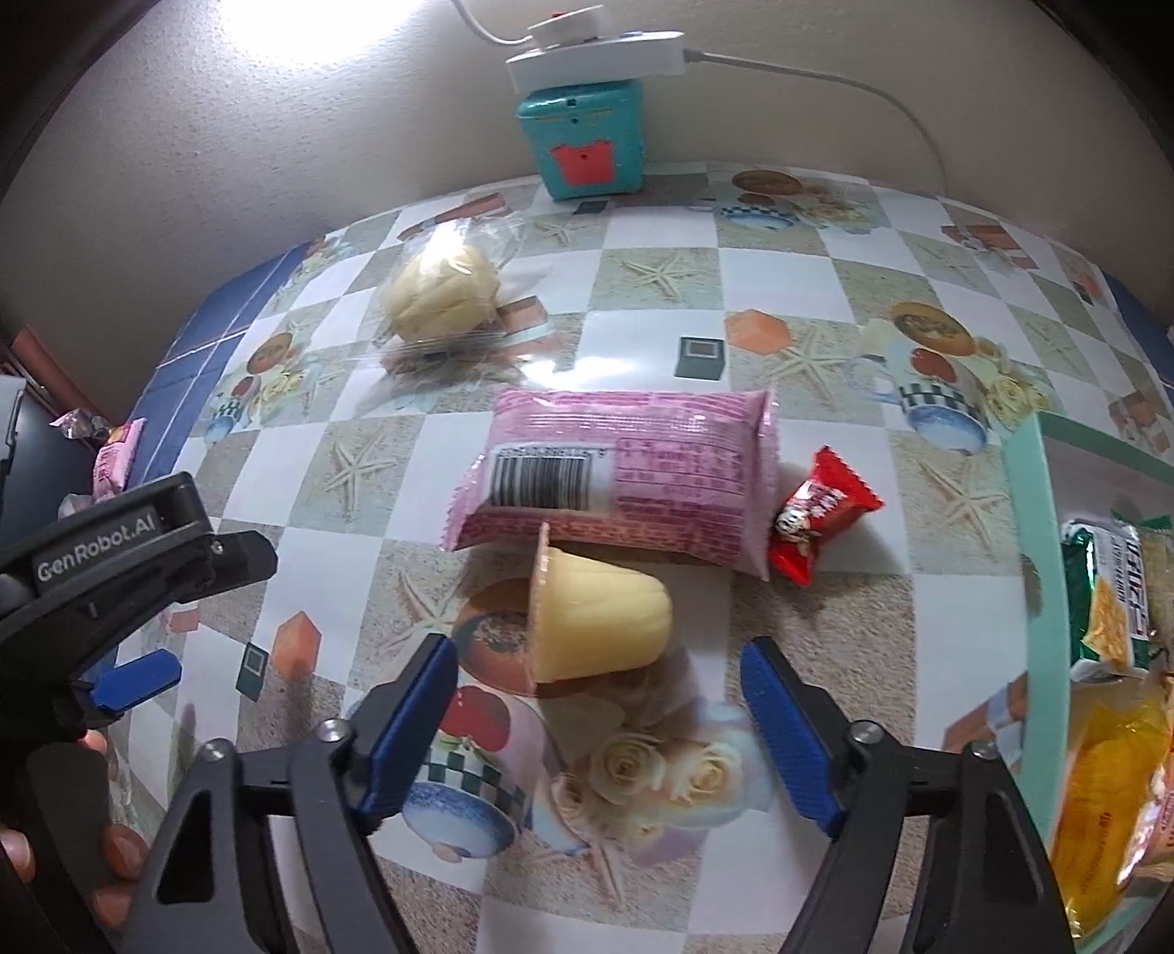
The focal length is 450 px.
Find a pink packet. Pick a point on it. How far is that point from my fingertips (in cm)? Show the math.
Where the fingertips would meet: at (598, 641), depth ≈ 12.9 cm
Pink packet: at (674, 472), depth ≈ 12.2 cm
Forward = object depth − fingertip depth = 12.2 − 12.9 = -0.7 cm
Right of the fingertips ≈ 2.1 cm
Down from the fingertips ≈ -4.9 cm
Straight-line distance = √(forward² + right² + down²) = √((-0.7)² + 2.1² + (-4.9)²) = 5.4 cm
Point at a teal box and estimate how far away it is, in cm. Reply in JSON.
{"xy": [585, 133], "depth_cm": 21.6}
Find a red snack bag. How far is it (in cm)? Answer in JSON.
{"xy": [833, 498], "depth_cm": 12.9}
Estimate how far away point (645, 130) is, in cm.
26.2
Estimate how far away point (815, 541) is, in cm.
12.9
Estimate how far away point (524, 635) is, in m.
0.14
